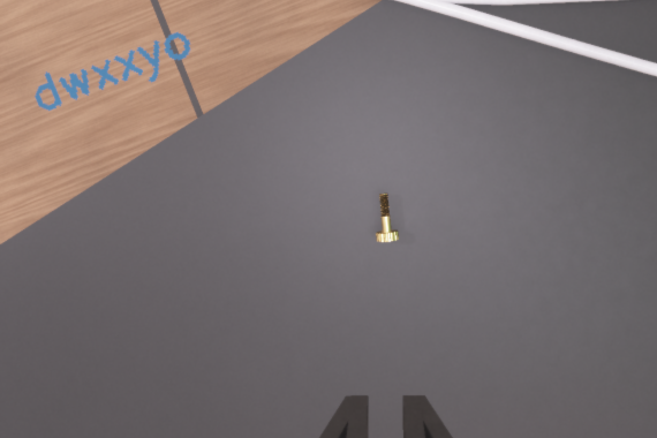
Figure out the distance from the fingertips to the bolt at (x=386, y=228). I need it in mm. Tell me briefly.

Around 178 mm to the bolt at (x=386, y=228).

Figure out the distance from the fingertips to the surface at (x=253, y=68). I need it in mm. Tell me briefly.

Around 206 mm to the surface at (x=253, y=68).

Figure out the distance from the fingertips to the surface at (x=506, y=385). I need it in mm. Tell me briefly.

Around 204 mm to the surface at (x=506, y=385).

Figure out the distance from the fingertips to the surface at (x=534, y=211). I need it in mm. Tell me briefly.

Around 198 mm to the surface at (x=534, y=211).

